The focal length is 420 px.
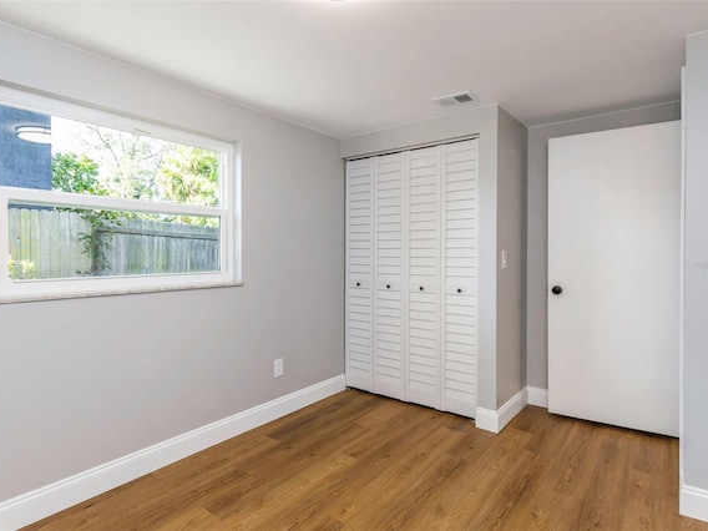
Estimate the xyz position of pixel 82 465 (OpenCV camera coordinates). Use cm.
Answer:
(-140, 103, 210)

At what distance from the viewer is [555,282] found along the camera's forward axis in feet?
10.7

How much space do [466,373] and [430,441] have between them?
24.5 inches

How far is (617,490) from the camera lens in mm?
2259

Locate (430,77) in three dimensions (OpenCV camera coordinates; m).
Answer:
(0.45, -1.10, 2.48)

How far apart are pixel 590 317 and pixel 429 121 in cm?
189

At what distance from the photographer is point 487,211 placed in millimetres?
3012

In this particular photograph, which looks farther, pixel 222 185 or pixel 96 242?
pixel 222 185

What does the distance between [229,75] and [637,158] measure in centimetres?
275

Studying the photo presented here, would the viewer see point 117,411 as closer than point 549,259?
Yes

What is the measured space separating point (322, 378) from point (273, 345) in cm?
69

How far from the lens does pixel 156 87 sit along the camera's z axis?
2.40 meters

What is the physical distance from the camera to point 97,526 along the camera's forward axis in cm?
190

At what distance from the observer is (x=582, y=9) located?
1.81 m

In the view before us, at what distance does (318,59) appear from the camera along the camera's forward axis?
2.22 m

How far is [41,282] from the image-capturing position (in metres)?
2.04

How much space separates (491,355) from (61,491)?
105 inches

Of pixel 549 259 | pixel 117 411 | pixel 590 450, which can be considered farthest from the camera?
pixel 549 259

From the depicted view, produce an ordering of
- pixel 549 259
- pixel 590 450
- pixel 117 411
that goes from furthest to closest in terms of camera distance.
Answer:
pixel 549 259 > pixel 590 450 > pixel 117 411

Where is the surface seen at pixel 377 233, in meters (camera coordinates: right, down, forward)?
(0.20, -0.28, 3.68)

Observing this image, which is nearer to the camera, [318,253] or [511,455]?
[511,455]

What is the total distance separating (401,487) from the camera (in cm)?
227

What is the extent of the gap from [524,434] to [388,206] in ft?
6.60
